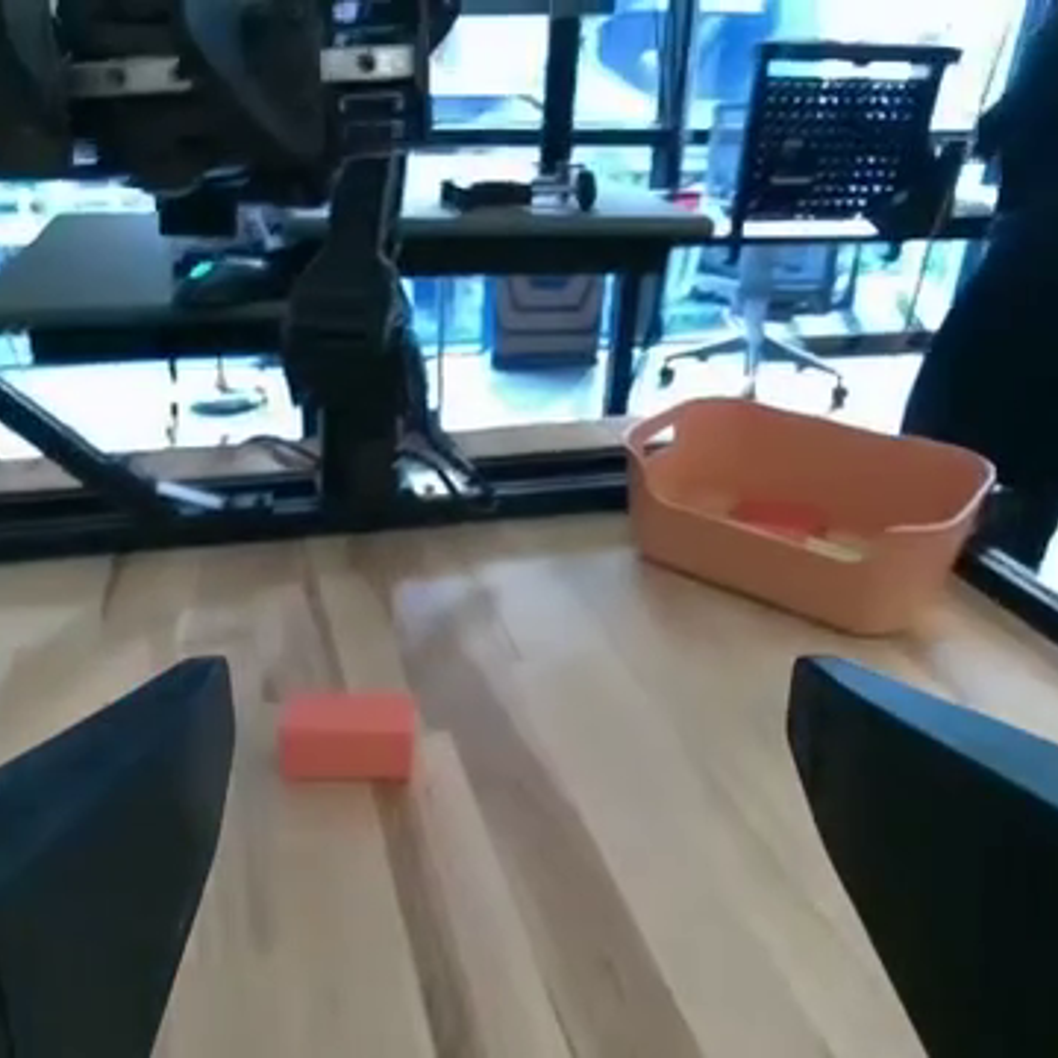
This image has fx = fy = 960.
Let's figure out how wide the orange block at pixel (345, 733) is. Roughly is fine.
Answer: 4 cm
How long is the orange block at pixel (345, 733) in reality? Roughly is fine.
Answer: 6 cm
